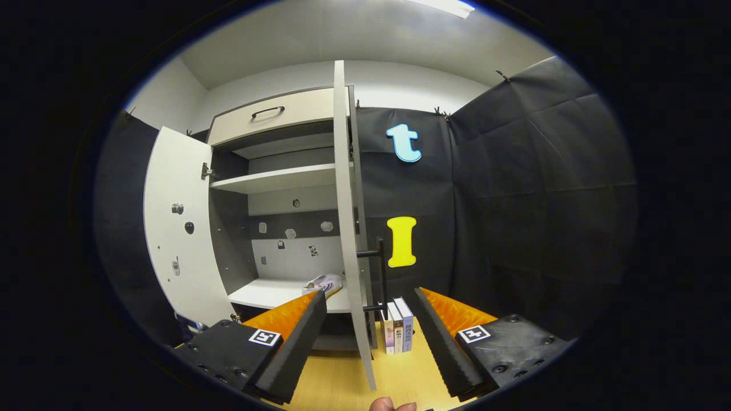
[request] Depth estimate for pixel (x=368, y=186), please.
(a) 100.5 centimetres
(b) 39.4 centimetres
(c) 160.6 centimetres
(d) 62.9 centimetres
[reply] a
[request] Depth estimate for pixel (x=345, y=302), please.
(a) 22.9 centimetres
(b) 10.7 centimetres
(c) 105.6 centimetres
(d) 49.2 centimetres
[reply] d
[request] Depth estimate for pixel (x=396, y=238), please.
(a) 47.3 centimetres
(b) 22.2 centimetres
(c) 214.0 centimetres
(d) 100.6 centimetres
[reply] d
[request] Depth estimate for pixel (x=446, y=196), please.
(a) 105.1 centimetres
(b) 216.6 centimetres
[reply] a
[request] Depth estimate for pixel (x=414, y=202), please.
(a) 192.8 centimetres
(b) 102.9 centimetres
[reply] b
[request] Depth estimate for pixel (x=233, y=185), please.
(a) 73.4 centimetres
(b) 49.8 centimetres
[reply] b
